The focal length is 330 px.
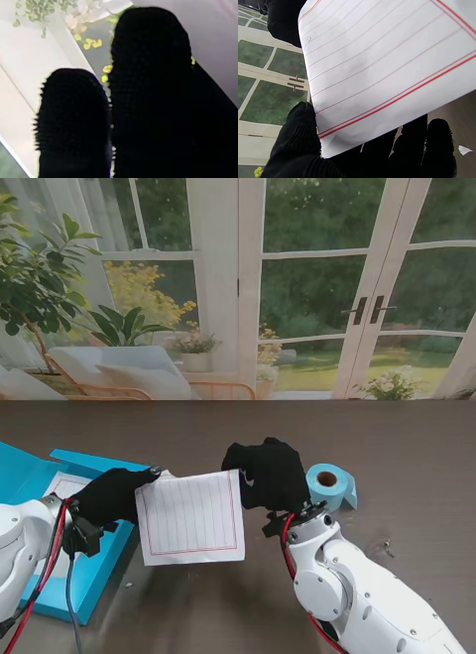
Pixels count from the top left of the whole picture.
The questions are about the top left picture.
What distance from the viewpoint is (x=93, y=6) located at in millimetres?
465

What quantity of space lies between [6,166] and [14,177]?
0.017 m

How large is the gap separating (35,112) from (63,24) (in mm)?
116

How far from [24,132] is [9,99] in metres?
0.042

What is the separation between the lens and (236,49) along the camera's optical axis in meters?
0.101

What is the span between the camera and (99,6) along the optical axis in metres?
0.468

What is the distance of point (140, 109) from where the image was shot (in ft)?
0.271

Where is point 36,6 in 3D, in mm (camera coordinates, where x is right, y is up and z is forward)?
(-92, 96, 438)

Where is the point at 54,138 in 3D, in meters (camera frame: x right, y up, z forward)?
(-0.017, -0.014, 0.096)

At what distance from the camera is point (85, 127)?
0.095 metres

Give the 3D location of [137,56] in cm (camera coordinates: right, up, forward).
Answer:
(0.5, 0.8, 8.2)

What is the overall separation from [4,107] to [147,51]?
376 millimetres

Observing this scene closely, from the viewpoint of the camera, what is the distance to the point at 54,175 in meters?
0.097

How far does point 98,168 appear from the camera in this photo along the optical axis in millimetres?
98

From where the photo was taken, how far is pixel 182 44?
8.3 centimetres

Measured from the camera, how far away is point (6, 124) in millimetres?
432
